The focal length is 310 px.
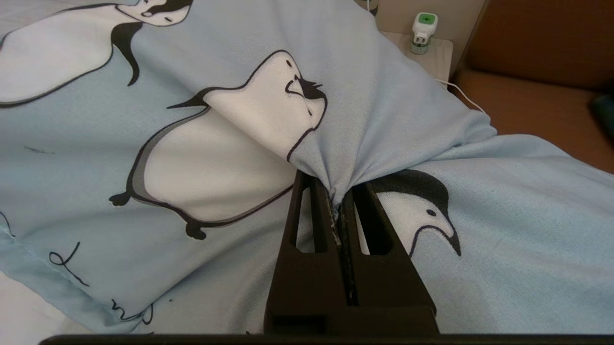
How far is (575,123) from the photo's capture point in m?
0.685

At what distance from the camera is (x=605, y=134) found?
67.4cm

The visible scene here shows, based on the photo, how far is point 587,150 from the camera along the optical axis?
65.0cm
